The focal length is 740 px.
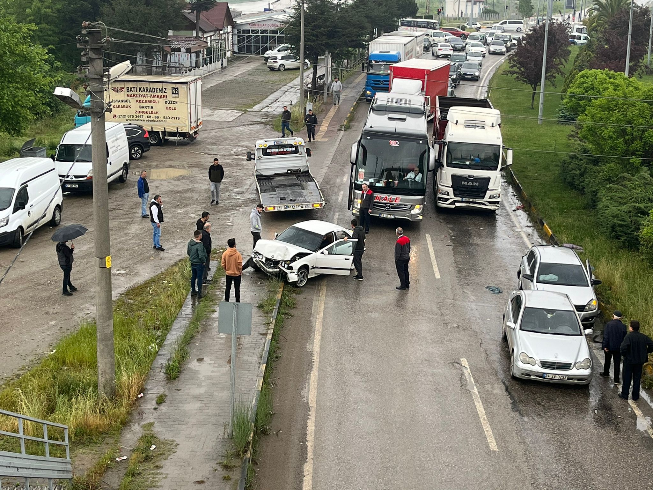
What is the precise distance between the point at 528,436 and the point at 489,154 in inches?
566

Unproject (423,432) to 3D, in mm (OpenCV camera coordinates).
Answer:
(1564, 3007, 11867)

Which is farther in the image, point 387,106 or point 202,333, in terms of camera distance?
point 387,106

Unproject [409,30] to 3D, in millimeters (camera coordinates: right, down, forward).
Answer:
(7761, -19959, 68812)

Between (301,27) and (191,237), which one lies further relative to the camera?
(301,27)

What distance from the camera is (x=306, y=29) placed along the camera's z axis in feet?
143

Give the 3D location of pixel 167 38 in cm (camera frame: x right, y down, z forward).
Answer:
(-1119, -1456, 5206)

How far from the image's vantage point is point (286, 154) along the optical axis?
83.7 feet

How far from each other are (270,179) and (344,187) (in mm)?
3842

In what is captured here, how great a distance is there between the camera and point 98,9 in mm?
53031

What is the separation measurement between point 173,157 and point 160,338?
18707mm

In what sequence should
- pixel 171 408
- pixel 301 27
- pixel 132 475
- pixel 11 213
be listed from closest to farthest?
pixel 132 475
pixel 171 408
pixel 11 213
pixel 301 27

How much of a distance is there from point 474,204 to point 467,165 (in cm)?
132

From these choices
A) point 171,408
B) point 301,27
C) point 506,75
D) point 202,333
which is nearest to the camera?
point 171,408

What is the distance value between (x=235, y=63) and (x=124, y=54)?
63.0 feet

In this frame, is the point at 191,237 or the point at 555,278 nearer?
the point at 555,278

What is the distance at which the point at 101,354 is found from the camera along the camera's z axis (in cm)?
1223

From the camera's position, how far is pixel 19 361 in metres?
14.2

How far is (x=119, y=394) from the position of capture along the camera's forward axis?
12445 millimetres

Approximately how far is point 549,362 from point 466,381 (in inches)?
60.7

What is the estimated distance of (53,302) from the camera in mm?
17281

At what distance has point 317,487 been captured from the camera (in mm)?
10258

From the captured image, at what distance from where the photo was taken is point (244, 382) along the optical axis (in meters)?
13.1
